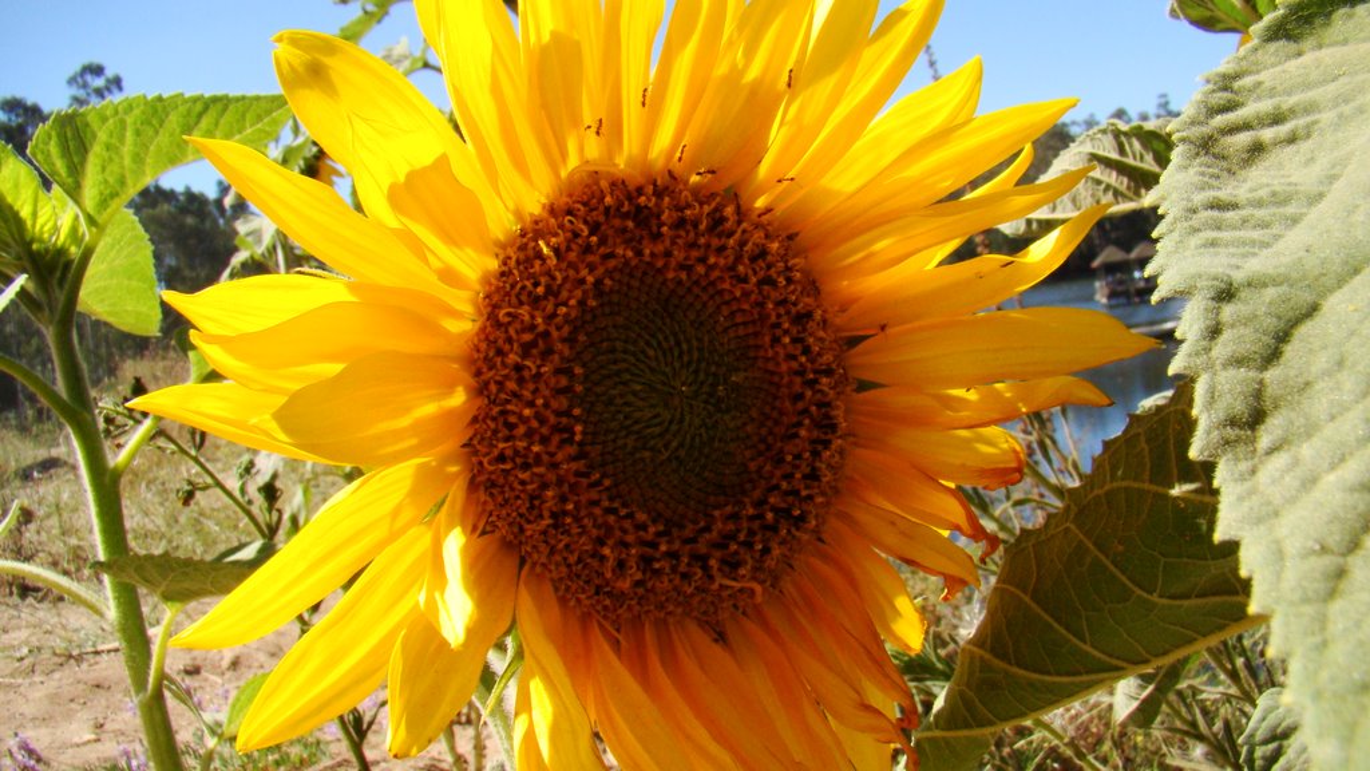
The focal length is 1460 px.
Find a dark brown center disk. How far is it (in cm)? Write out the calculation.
Position in the image: (654, 400)
Edges: (626, 182), (680, 615)
Apparent size = sqrt((680 - 626)**2 + (615 - 182)**2) = 436 px
Real size ~ 12.4 cm
Depth = focal length * real size / apparent size = 1460 * 12.4 / 436 = 41.5 cm
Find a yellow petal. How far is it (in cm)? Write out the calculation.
Position in the image: (994, 348)
Edges: (847, 363), (1153, 340)
Apparent size = sqrt((1153 - 847)**2 + (363 - 340)**2) = 307 px
Real size ~ 8.8 cm
Depth = focal length * real size / apparent size = 1460 * 8.8 / 307 = 41.9 cm
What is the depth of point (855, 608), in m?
0.43
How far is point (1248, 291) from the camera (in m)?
0.28
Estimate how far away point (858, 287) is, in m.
0.44
